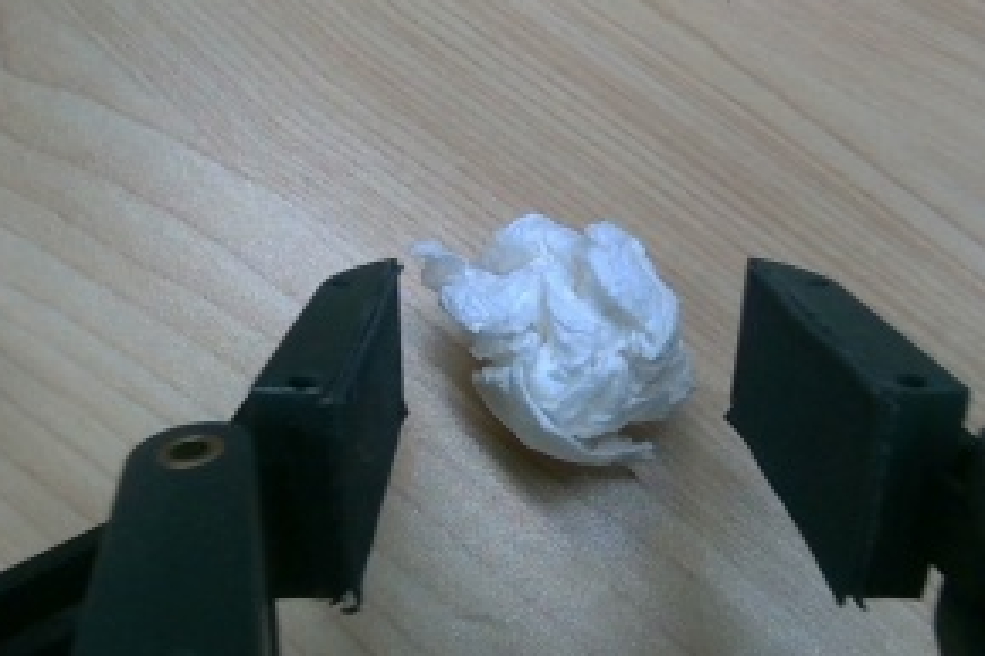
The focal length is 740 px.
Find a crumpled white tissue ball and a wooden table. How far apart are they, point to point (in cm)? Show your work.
Crumpled white tissue ball: pixel (572, 338), depth ≈ 9.7 cm
Wooden table: pixel (891, 66), depth ≈ 15.8 cm
Offset in the image plane ≈ 9.1 cm
Depth offset = 15.8 - 9.7 = 6.1 cm
Total distance = √(offset in the image plane² + depth offset²) = √(9.1² + 6.1²) = 11.0 cm
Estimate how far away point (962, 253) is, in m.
0.138
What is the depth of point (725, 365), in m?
0.126
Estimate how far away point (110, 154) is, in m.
0.139
